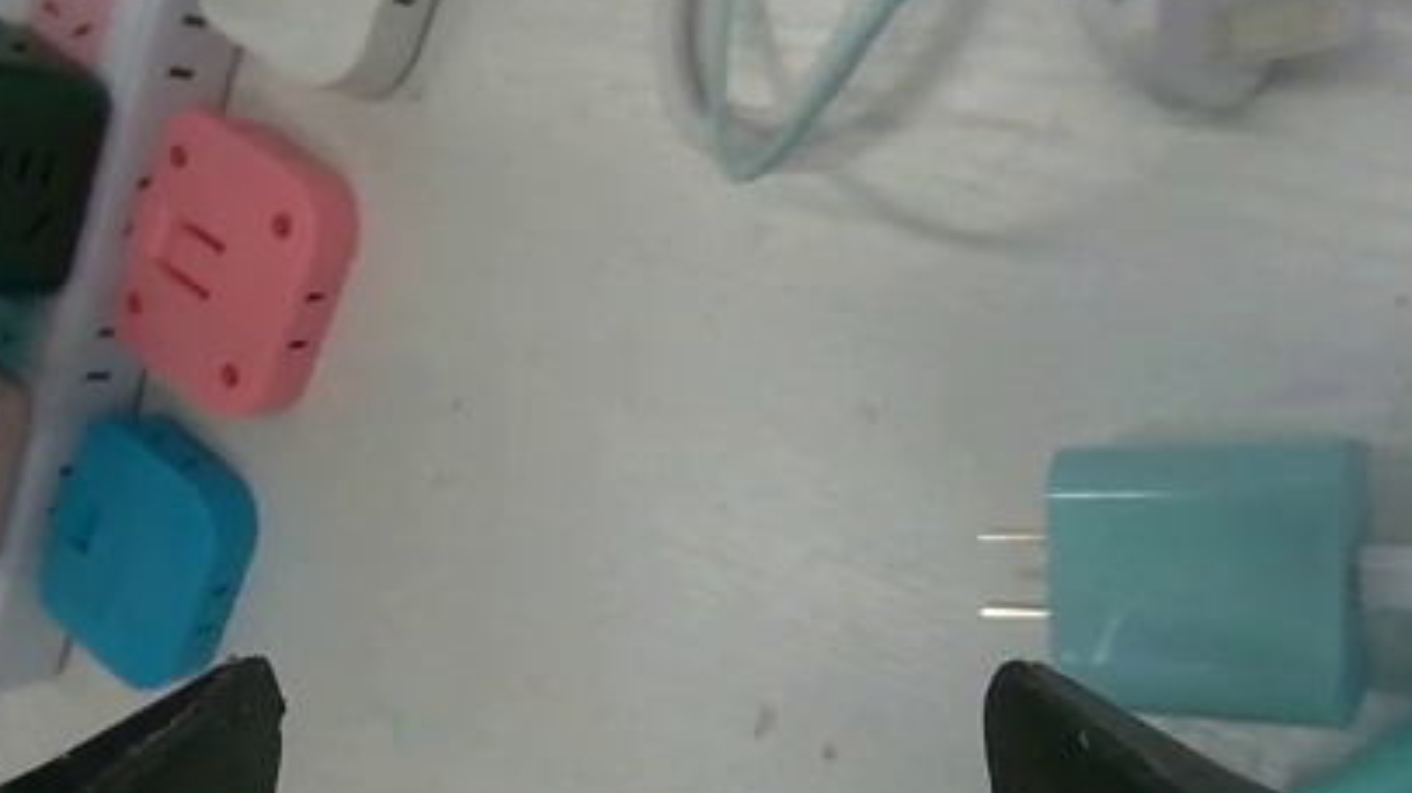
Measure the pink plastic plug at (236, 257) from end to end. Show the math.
Physical size ≈ 6.8 cm
Edges: (188, 397), (279, 134)
Apparent size = √((279 − 188)² + (397 − 134)²) = 278 px
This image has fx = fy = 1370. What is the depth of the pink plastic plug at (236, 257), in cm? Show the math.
Depth = focal length × physical size ÷ apparent size = 1370 × 6.8 ÷ 278 = 33.5 cm
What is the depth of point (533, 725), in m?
0.31
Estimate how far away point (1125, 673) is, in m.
0.20
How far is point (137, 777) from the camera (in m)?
0.11
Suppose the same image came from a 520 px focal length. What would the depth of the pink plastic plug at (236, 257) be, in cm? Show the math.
Depth = focal length × physical size ÷ apparent size = 520 × 6.8 ÷ 278 = 12.7 cm
